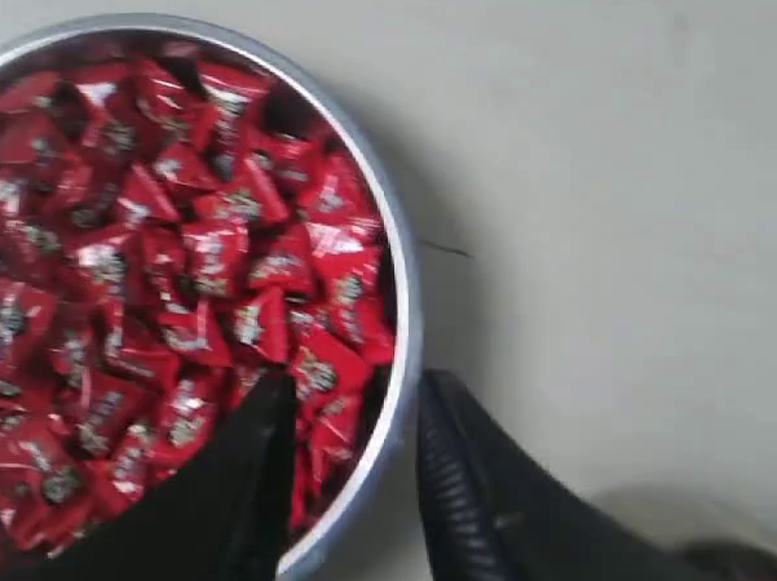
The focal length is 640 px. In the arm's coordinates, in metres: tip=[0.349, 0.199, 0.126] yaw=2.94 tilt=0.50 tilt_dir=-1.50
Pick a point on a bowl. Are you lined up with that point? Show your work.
Bowl: pixel (149, 34)
Spot straight below the gripper: (397, 373)
Offset right in the picture ~ -0.104 m
Offset up in the picture ~ 0.134 m
Picture right, in the arm's axes = (cos(yaw), sin(yaw)) = (cos(2.94), sin(2.94)) = (-0.980, 0.200)
Picture up, in the arm's axes = (-sin(yaw), cos(yaw)) = (-0.200, -0.980)
Move = offset right * picture right + offset up * picture up = -0.104 * (-0.980, 0.200) + 0.134 * (-0.200, -0.980) = (0.075, -0.152) m
Target = tip + move = (0.349, 0.199) + (0.075, -0.152) = (0.424, 0.047) m
Length of the move = sqrt(0.075**2 + (-0.152)**2) = 0.169 m
Lined up (within 0.02 m)? 0.169 >= 0.02, so no
